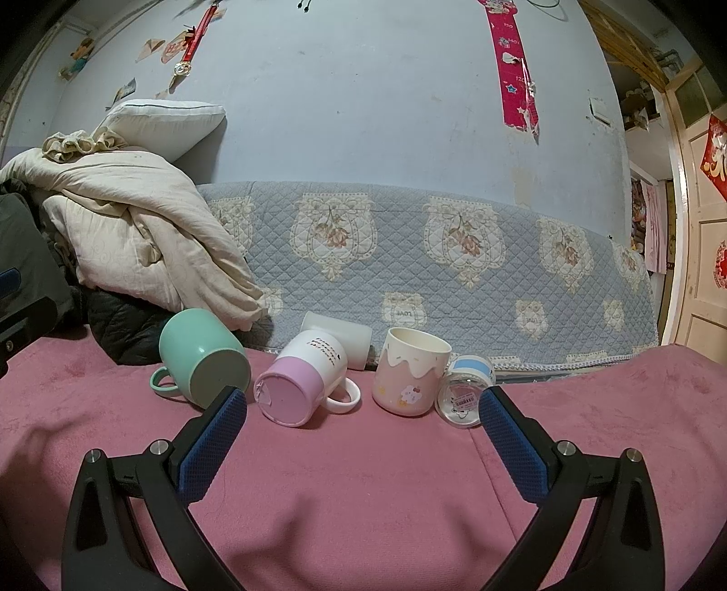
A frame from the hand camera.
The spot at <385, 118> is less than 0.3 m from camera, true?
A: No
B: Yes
A
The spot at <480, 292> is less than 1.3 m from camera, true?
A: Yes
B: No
A
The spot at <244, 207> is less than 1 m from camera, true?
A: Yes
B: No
A
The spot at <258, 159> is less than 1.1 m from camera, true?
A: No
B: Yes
B
